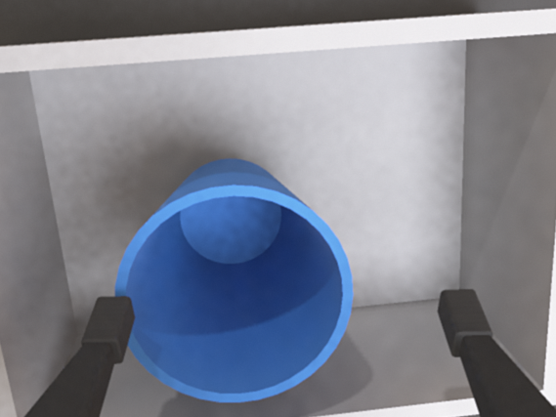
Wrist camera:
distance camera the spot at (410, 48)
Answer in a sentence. Along the camera's viewing axis, the spot at (410, 48) is 0.230 meters out.
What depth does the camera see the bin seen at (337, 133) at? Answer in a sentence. The bin seen at (337, 133) has a depth from the camera of 0.237 meters.
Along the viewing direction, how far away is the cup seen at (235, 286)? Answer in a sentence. From where the picture was taken, the cup seen at (235, 286) is about 0.229 meters away.
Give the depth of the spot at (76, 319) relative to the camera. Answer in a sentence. Relative to the camera, the spot at (76, 319) sits at a depth of 0.251 meters.
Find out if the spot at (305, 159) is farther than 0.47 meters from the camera no
